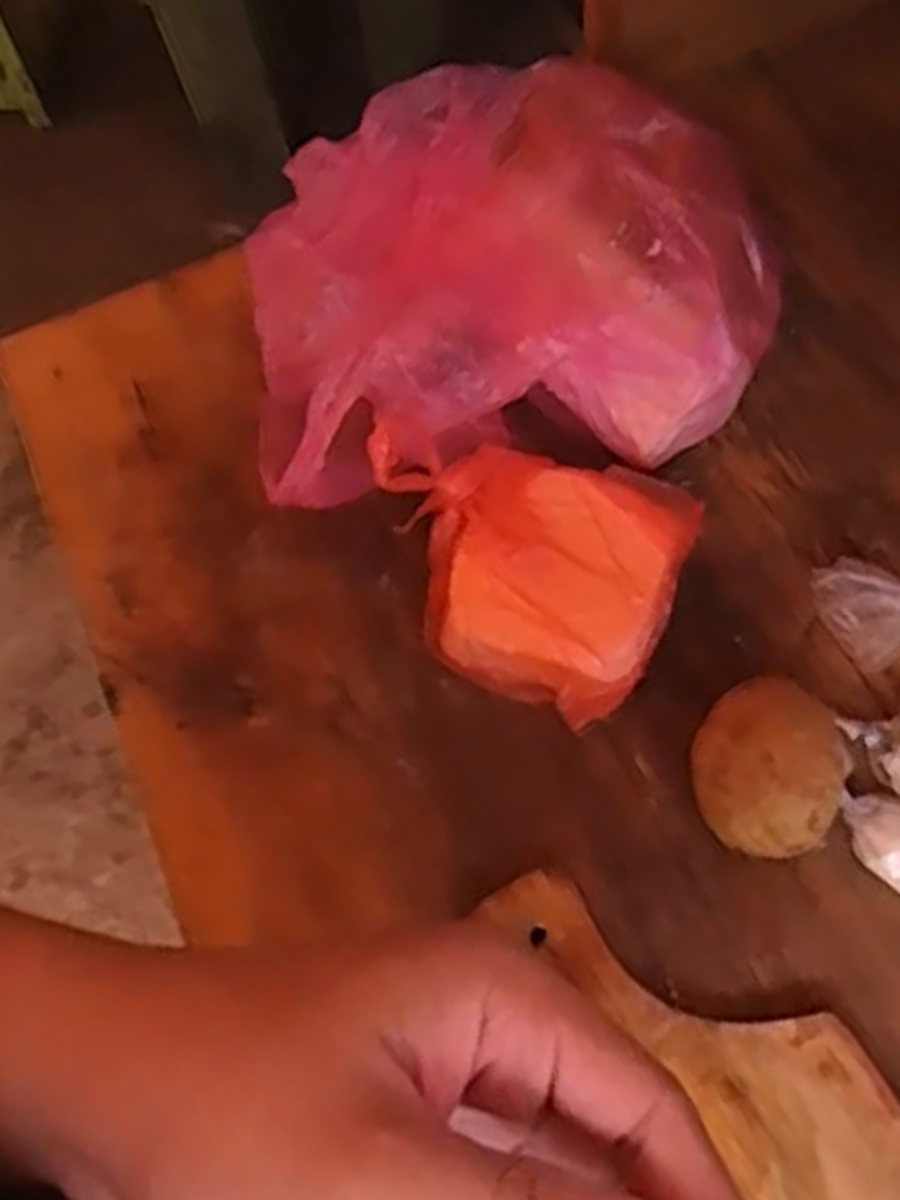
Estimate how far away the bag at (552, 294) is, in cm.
65.3
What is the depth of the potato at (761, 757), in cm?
53.0
